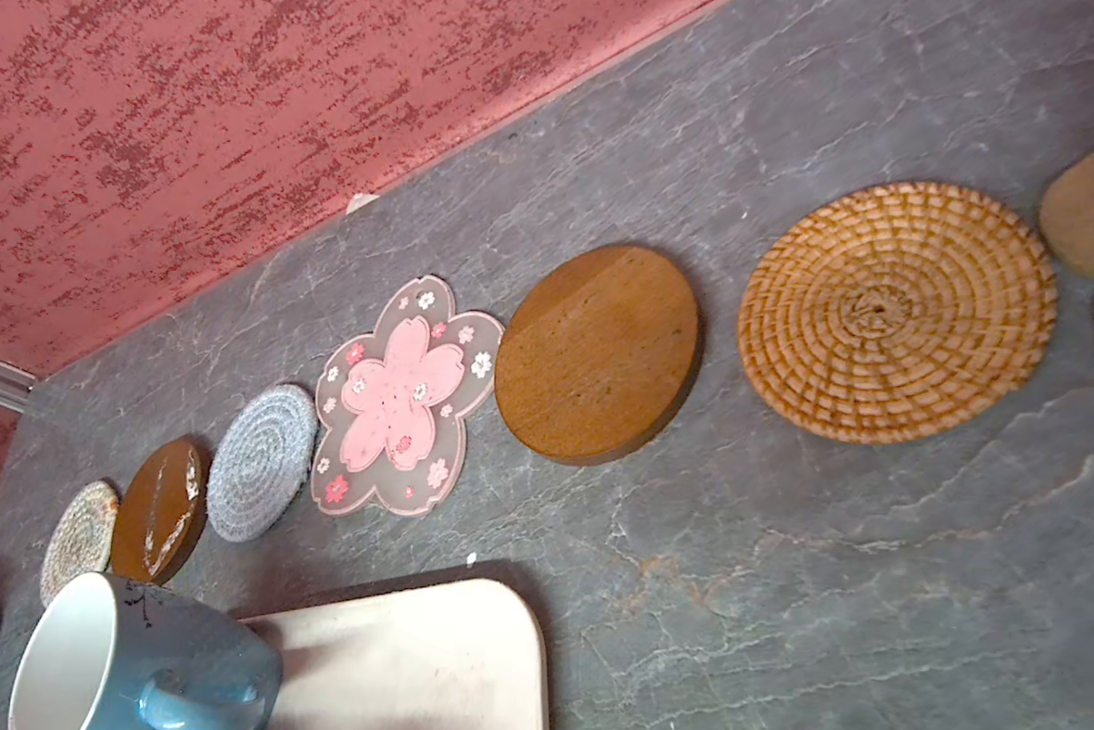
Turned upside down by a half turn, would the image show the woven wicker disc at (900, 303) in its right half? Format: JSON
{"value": "no"}
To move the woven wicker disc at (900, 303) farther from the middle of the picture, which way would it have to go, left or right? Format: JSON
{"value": "right"}
